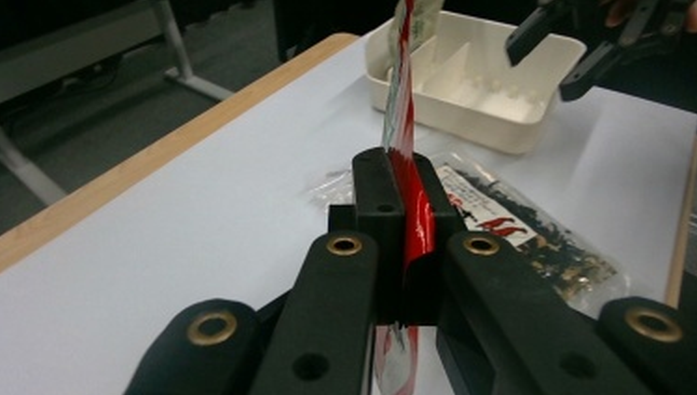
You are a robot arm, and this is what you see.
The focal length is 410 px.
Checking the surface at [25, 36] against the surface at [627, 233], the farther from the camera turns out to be the surface at [25, 36].
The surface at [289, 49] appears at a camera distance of 1.6 m.
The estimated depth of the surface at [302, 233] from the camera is 0.4 m.
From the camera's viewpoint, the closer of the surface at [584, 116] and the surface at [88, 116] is the surface at [584, 116].
